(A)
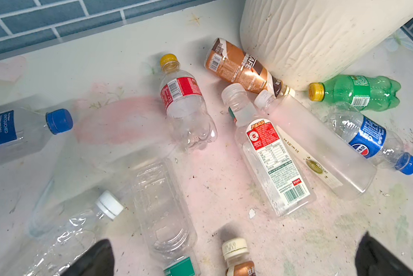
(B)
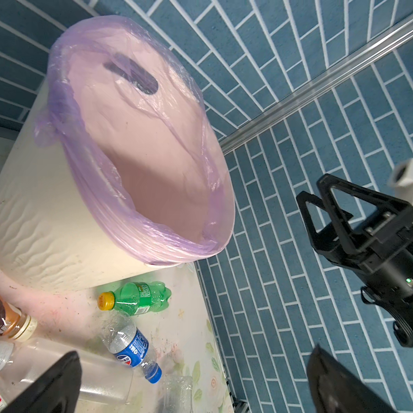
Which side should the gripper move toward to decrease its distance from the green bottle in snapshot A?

Right.

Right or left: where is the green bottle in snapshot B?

Left.

